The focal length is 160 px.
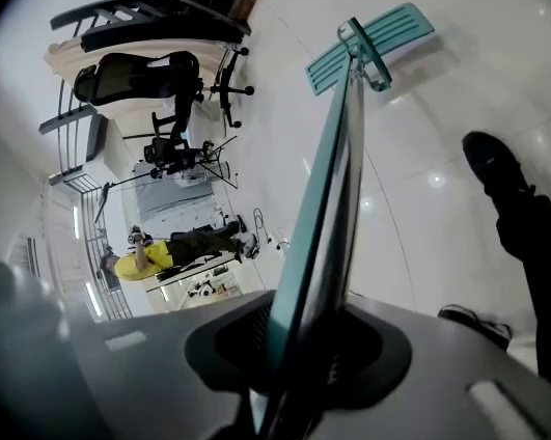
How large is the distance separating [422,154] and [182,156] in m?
2.997

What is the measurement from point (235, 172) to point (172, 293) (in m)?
5.377

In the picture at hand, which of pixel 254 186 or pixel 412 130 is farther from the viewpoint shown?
pixel 254 186

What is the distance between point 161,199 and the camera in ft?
10.975

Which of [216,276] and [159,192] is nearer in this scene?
[159,192]

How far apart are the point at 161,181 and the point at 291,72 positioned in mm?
3899

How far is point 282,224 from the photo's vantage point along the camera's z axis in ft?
3.585

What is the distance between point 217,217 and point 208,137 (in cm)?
226.8

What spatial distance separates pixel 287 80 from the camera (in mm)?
629

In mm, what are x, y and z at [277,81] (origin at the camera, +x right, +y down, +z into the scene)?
(-10, -759, 695)

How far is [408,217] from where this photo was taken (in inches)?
14.76

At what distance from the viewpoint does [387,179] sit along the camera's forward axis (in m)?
0.401

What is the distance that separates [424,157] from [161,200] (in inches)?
171.87

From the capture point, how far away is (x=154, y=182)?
3260 millimetres

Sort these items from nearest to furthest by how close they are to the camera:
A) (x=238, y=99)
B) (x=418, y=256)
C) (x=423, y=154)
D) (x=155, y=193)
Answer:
(x=423, y=154)
(x=418, y=256)
(x=238, y=99)
(x=155, y=193)

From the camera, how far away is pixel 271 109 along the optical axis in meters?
0.821

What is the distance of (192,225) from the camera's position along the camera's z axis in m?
3.628

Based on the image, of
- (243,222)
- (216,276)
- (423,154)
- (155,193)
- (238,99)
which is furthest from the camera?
(216,276)

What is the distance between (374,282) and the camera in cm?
54.3

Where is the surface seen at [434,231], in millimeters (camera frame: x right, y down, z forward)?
(447, 37, 314)

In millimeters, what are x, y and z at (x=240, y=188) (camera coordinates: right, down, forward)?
(-391, -346, 1704)

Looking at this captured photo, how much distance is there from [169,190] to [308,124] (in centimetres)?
386.7
